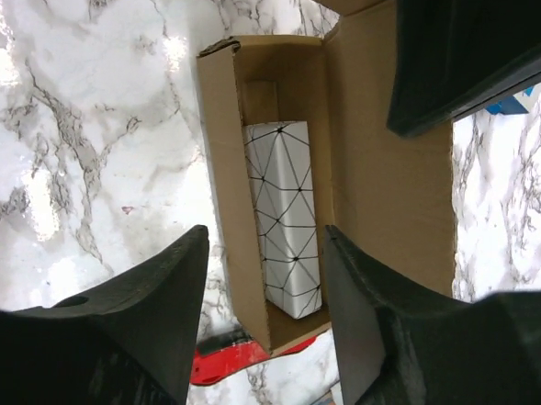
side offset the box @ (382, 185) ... right by 6.2 centimetres
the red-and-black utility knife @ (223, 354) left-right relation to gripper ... left
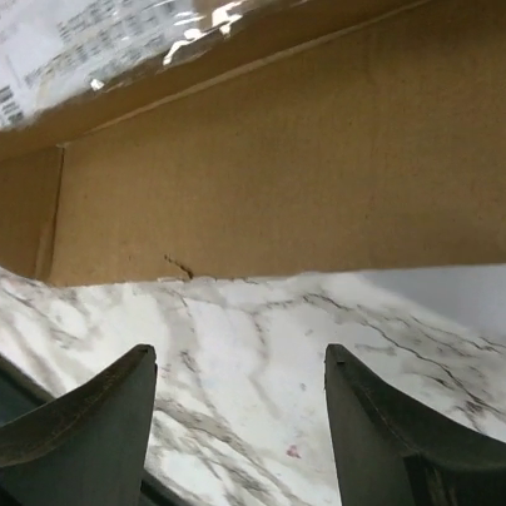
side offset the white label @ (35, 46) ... left by 4.3 centimetres
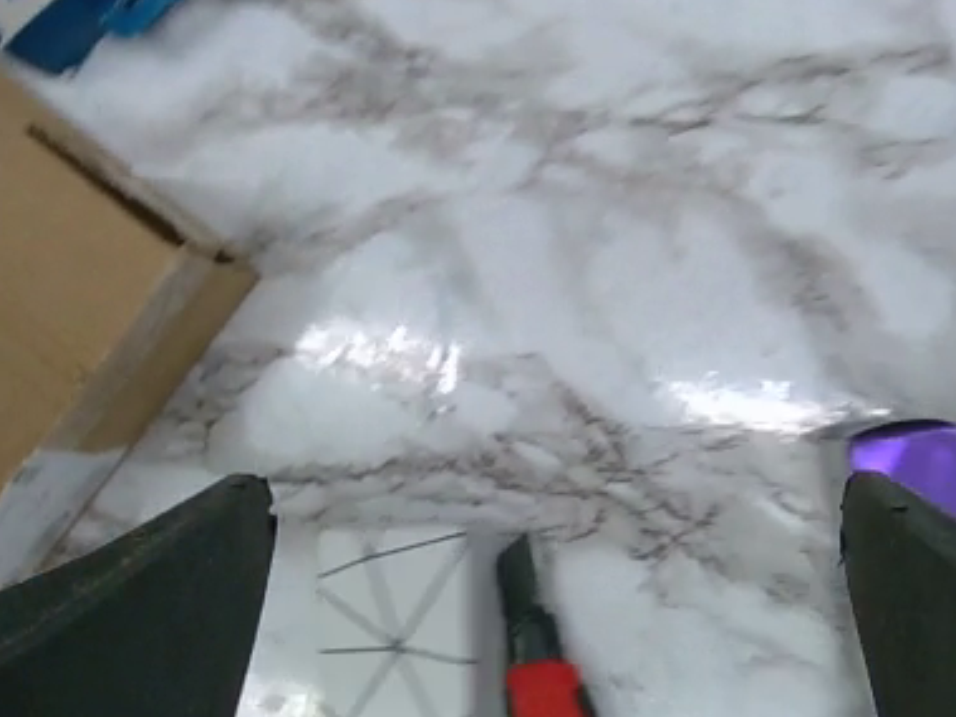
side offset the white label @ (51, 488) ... left by 18.1 centimetres
